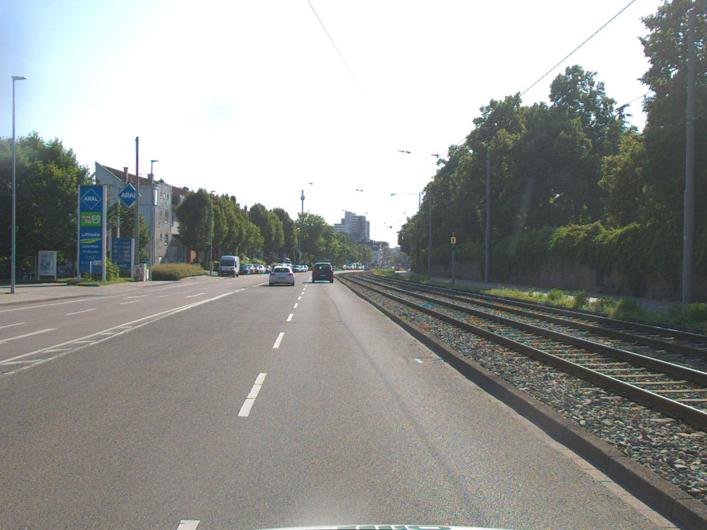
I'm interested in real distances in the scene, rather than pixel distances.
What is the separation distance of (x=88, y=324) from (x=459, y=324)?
9.53 m

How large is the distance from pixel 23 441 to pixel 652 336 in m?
14.2

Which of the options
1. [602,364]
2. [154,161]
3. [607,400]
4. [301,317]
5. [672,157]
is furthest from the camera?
[154,161]

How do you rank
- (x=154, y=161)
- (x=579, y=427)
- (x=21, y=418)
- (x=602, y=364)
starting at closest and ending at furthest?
(x=579, y=427) < (x=21, y=418) < (x=602, y=364) < (x=154, y=161)

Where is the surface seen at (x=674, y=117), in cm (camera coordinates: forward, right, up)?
(3149, 1423, 623)

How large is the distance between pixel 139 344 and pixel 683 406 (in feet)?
32.0

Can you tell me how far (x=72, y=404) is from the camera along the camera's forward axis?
781 cm

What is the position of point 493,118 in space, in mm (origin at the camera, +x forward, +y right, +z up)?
(68566, 13457, 13429)

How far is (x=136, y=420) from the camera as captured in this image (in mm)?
6955

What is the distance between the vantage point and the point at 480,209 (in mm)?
70964

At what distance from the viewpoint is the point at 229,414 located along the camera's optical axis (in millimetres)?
7311

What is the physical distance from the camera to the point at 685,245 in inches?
1067

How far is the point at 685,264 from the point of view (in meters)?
27.0

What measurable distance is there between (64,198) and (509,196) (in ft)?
116

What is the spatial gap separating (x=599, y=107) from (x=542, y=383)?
196 feet

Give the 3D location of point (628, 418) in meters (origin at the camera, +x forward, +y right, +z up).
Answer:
(7.07, 2.73, -1.45)

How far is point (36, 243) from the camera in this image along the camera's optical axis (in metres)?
61.3

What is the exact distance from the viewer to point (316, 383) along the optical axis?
9.23m

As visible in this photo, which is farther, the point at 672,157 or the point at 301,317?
the point at 672,157

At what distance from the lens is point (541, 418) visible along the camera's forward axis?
7.27m

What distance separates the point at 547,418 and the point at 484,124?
64208mm

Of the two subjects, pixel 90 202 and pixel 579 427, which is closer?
pixel 579 427

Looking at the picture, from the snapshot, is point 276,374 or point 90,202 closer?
point 276,374
